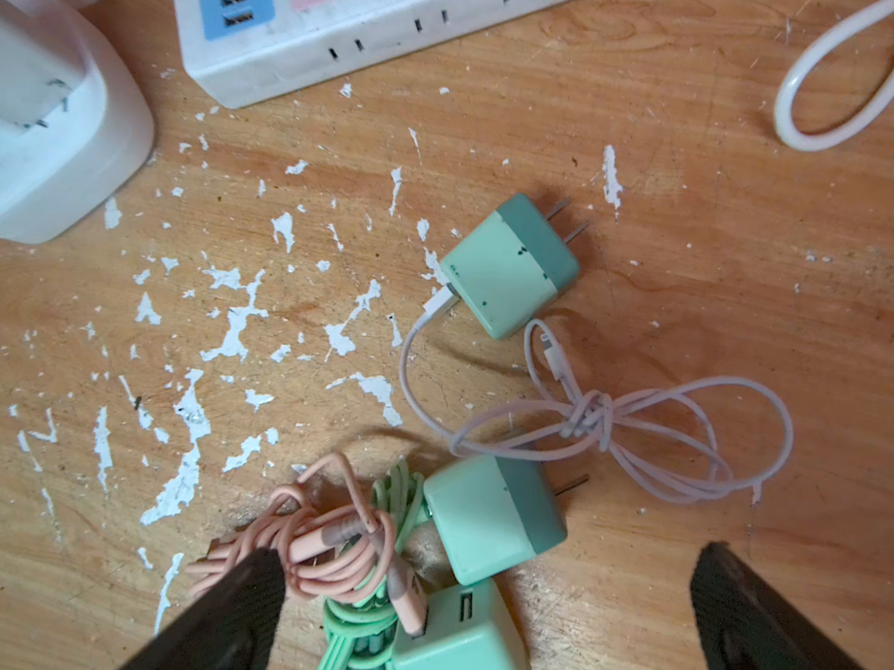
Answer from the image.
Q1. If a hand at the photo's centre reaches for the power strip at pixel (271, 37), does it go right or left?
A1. left

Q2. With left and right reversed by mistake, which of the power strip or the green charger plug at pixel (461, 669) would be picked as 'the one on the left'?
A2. the green charger plug

